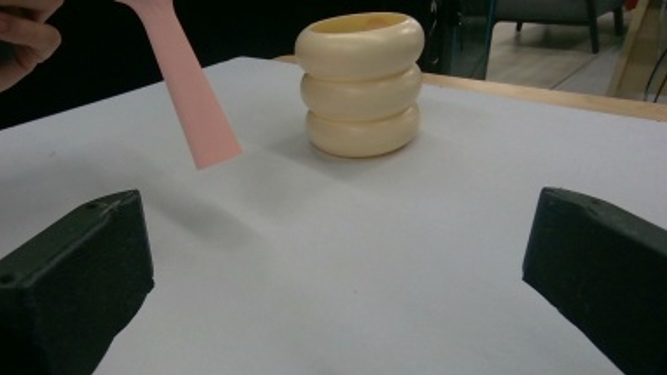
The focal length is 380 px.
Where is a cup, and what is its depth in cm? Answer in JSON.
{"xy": [358, 49], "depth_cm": 27.0}
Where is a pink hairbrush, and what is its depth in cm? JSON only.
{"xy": [206, 128], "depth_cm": 22.5}
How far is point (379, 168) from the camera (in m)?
0.306
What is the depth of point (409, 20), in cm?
29.1
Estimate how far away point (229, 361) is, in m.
0.176
